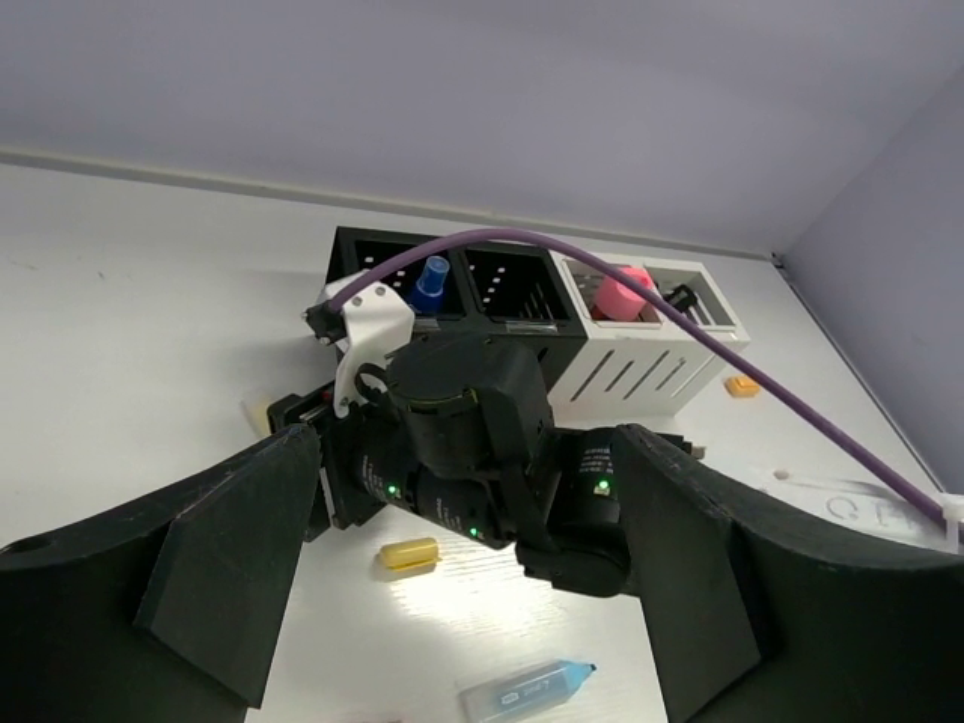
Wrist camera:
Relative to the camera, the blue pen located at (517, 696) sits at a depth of 39 centimetres.
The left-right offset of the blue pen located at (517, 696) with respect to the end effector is 3 centimetres right.
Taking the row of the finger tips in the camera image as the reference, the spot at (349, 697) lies below it.
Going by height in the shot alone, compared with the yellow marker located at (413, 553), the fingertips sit higher.
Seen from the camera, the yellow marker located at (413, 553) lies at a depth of 42 centimetres.
